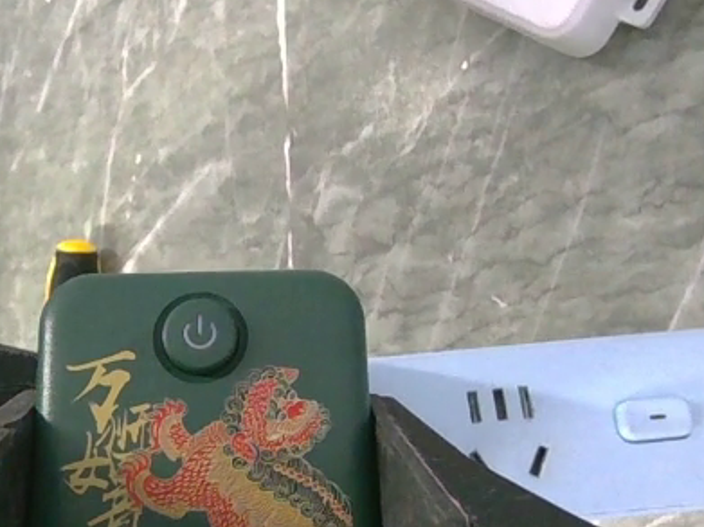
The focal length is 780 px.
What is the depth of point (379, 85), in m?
0.304
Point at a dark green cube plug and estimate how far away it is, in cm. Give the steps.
Pixel: (206, 477)
Edge pixels: (36, 444), (371, 438)
Size in the image = sqrt((371 - 36)**2 + (444 - 438)**2) = 335 px
Real size ~ 5.4 cm
Distance = focal length * real size / size in the image = 780 * 5.4 / 335 = 12.6 cm
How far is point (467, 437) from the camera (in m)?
0.172
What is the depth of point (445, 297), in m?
0.288
